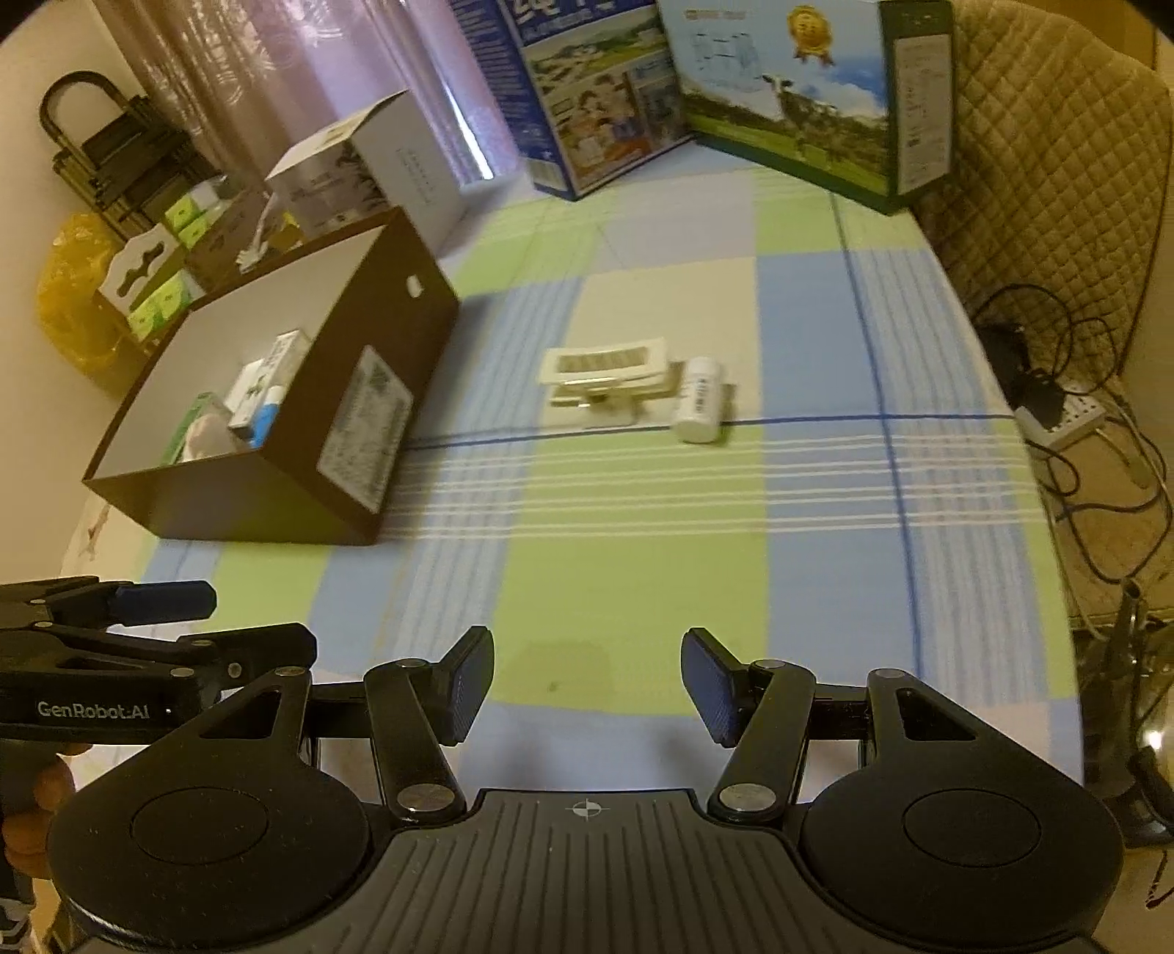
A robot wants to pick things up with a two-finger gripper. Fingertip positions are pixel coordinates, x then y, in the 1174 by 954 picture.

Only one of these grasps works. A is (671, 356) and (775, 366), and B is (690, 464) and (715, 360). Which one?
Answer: B

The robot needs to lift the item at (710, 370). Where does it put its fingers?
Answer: [[665, 458], [730, 363]]

